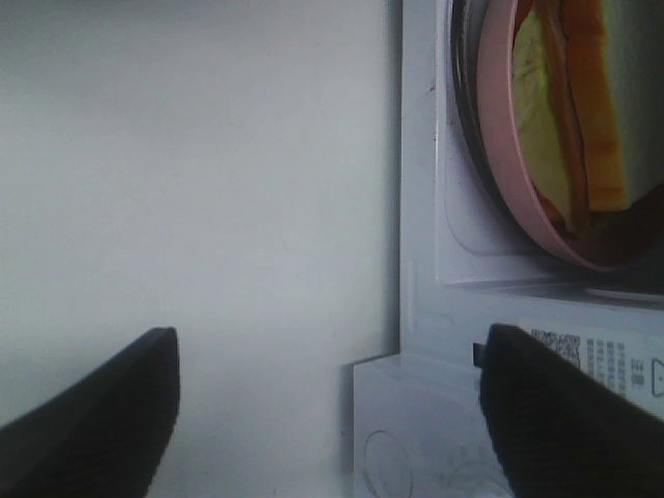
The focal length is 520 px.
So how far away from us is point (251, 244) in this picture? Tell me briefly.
Roughly 27.2 centimetres.
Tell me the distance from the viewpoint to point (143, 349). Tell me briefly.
About 10.2 centimetres.
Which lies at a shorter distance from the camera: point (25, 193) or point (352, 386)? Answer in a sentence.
That's point (25, 193).
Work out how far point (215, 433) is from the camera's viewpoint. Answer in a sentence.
It's 26.0 centimetres away.
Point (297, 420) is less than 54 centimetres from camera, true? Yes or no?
yes
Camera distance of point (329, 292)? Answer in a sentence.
The camera is 29.8 centimetres from point (329, 292).
